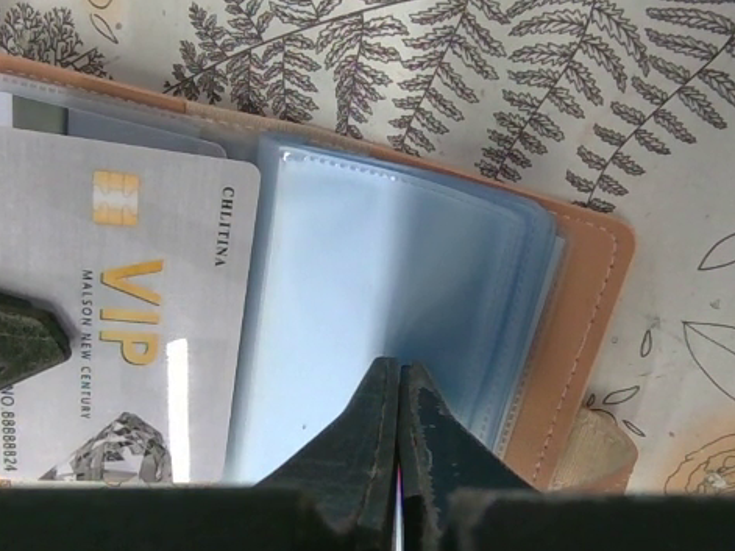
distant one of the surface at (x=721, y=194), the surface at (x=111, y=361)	The surface at (x=111, y=361).
